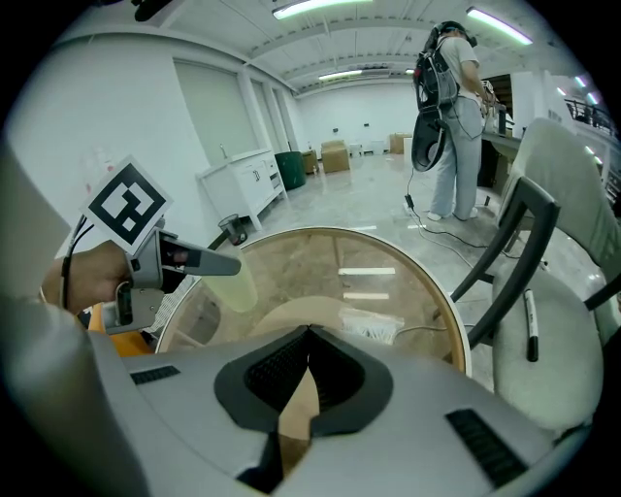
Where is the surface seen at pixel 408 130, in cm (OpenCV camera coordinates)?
(326.9, -412.4, 352.1)

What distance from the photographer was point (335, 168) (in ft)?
9.803

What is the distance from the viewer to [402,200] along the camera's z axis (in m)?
1.381

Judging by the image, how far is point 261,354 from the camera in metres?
0.067

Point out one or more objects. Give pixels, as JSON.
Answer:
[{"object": "marker", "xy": [531, 328]}]

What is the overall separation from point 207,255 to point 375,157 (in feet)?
16.593

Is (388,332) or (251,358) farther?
(388,332)

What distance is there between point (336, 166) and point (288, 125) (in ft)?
6.895

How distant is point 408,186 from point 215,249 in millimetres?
2469

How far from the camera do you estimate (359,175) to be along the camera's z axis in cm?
244.7

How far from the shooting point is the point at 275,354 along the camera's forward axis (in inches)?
2.80

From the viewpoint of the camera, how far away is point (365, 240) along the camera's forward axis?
0.347 meters

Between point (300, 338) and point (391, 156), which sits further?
point (391, 156)

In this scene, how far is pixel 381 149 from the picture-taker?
4.210 metres

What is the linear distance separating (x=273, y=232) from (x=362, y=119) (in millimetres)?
5409

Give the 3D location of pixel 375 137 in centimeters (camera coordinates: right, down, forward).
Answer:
(226.3, -407.0, 411.3)

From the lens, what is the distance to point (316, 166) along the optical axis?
3225mm

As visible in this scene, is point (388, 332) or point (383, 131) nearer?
point (388, 332)
